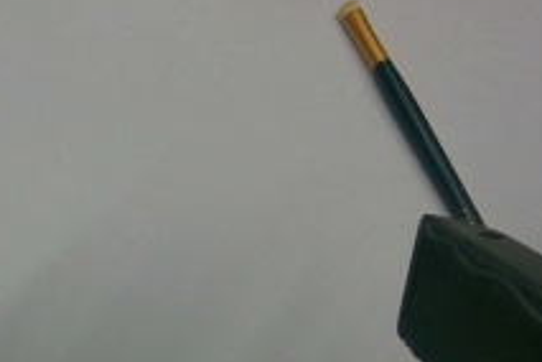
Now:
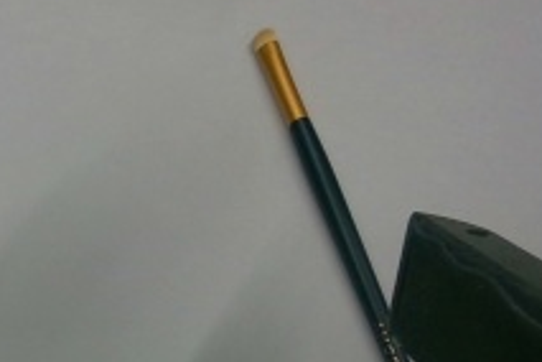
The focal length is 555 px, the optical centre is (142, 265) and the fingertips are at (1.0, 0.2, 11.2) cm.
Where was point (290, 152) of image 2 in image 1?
[374, 92]
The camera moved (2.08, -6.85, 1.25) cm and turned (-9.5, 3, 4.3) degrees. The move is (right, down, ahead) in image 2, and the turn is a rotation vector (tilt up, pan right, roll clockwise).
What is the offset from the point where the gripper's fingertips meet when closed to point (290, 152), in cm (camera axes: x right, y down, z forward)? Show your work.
Match in image 1: (374, 92)
Lens distortion: small
Without the rotation = (374, 92) rotated by (9.5, -3, -4.3) degrees = (338, -28)
Disparity in y = -28 - 152 = -180 px
Pixels from centre = -28 - 265 = -293 px
Depth = (focal length * move down - pixels from centre * move ahead) / disparity = (555 * (-6.85) - (-293) * 1.25) / (-180) = (-3801.75 - (-366.25)) / (-180) = -3435.5 / (-180) = 19.1 cm
Right of the camera = (x - centre x) * depth / focal length = (290 - 142) * 19.1 / 555 = 5.1 cm
Down from the camera = (y - centre y) * depth / focal length = (152 - 265) * 19.1 / 555 = -3.9 cm
Offset = (right, down, depth) - fingertips = (5.1, -3.9, 19.1) - (1.0, 0.2, 11.2) = (4.1, -4.1, 7.9) cm
Between the fingers? no
